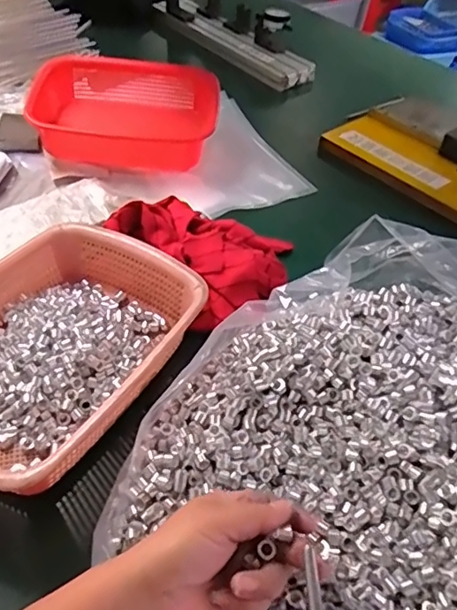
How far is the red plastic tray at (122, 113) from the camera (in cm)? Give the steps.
Edges: (25, 104), (217, 123)
Actual size ≈ 32.5 cm
Size in pixels = √((217 - 25)² + (123 - 104)²) = 193 px
Focal length ≈ 540 px
Distance = focal length × actual size / size in pixels = 540 × 32.5 / 193 = 90.9 cm
